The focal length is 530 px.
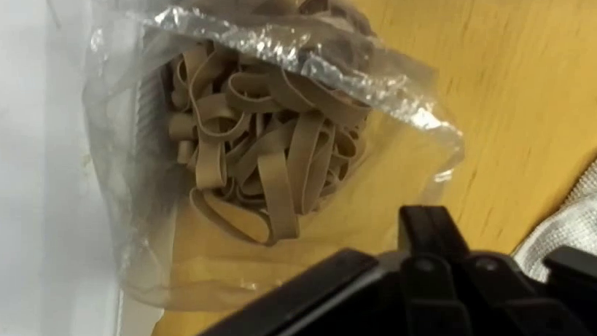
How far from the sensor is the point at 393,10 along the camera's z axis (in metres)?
0.411

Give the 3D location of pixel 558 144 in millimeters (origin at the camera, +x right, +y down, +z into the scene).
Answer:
(222, -20, 444)

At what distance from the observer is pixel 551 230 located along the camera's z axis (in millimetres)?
455

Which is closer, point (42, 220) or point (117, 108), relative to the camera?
point (117, 108)

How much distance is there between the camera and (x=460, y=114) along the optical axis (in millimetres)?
437

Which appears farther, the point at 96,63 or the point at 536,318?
the point at 96,63

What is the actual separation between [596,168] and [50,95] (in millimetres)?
411

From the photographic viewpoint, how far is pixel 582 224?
0.442 meters

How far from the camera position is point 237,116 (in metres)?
0.268

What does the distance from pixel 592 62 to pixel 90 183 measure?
38.3 cm

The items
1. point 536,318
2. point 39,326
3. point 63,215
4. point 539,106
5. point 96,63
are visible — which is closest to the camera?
point 536,318

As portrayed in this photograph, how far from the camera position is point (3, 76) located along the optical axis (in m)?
0.266

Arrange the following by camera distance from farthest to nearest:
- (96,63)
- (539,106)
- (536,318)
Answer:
(539,106) > (96,63) > (536,318)

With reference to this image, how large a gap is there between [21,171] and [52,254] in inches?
1.89

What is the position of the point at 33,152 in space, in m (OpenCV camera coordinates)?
(-0.132, -0.007, 0.278)

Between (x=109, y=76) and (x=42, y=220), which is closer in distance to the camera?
(x=109, y=76)

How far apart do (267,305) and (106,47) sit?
192mm

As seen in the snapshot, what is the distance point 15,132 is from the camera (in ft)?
0.902

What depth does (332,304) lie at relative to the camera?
0.359 feet

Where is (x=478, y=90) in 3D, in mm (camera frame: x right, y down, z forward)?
(147, -64, 431)

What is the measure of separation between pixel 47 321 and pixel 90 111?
12.7cm

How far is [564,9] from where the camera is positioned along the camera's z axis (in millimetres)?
409
